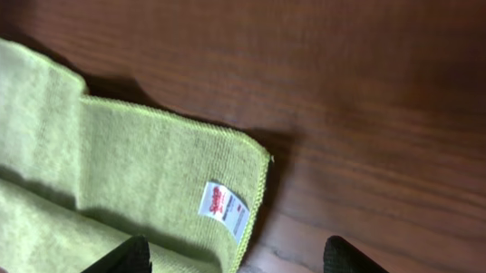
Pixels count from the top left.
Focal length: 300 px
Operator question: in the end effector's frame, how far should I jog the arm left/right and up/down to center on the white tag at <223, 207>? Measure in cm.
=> In gripper coordinates, pointing the fingers straight at the white tag at <223, 207> calls for a shift of 0.7 cm left and 3.6 cm down.
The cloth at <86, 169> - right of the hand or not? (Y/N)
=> N
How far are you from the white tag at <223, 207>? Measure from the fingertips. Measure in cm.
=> The white tag at <223, 207> sits 8.8 cm from the gripper's fingertips.
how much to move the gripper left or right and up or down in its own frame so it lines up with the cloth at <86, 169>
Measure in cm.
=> In the end effector's frame, pointing the fingers straight at the cloth at <86, 169> calls for a shift of 11.3 cm left and 3.4 cm down.
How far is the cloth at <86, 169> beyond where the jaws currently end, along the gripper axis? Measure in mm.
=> Ignoring sideways offset, the cloth at <86, 169> is ahead of the fingertips along the tool axis by 125 mm.
